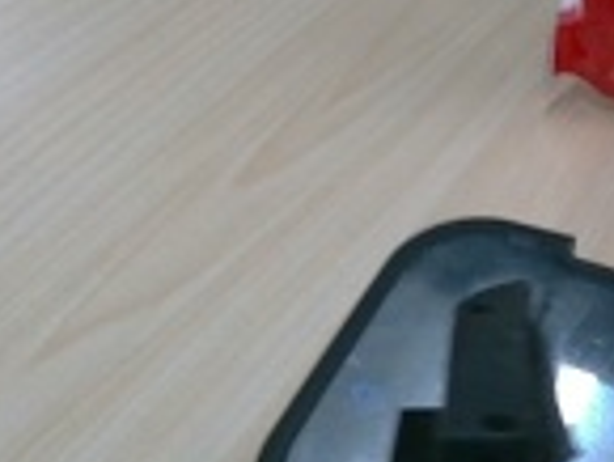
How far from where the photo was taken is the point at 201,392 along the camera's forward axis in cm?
26.5

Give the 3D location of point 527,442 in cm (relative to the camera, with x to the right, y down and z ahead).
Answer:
(1.9, 1.8, 7.5)

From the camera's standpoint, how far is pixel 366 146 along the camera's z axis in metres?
0.329

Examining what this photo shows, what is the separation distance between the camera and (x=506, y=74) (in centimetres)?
34.6

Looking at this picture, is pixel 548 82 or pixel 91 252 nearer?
pixel 91 252

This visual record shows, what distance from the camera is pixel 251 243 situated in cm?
30.4

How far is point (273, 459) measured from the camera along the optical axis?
13.7 cm

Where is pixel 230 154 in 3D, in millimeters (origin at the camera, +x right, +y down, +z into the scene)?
(-24, -26, 338)

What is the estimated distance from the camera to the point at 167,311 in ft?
0.948

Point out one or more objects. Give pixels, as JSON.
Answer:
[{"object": "glossy lid", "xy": [434, 349]}]

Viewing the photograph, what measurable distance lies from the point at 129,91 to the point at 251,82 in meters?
0.046

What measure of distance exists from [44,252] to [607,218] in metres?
0.179

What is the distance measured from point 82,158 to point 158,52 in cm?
6.5

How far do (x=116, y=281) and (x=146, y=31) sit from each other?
14.1cm

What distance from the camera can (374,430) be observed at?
0.441 ft

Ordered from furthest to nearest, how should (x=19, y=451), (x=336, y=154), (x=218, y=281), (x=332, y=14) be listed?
(x=332, y=14) > (x=336, y=154) > (x=218, y=281) > (x=19, y=451)

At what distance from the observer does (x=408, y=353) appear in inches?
5.87

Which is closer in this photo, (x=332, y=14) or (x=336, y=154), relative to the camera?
(x=336, y=154)
